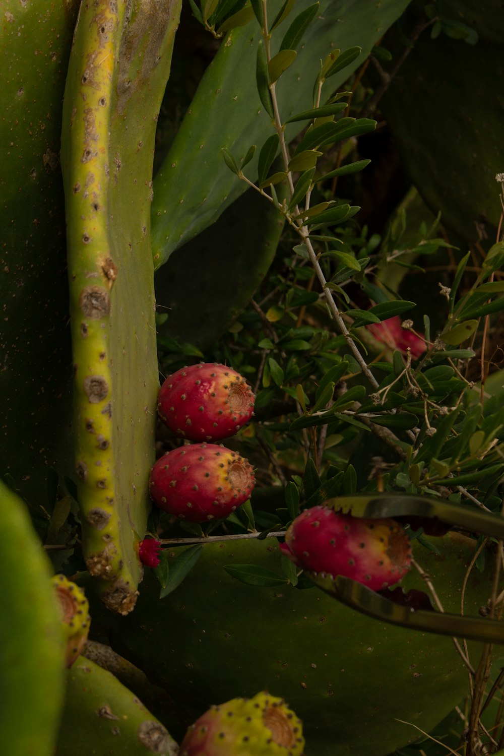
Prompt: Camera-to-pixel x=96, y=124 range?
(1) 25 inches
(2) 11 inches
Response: (1) 25 inches

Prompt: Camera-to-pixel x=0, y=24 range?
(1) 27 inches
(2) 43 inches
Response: (1) 27 inches

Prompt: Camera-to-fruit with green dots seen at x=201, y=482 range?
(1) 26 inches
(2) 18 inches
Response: (1) 26 inches

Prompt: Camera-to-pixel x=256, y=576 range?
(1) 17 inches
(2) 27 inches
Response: (2) 27 inches

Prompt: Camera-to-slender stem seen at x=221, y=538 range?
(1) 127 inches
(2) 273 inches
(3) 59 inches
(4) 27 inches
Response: (4) 27 inches

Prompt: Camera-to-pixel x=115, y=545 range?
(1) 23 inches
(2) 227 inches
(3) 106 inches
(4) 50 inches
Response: (1) 23 inches

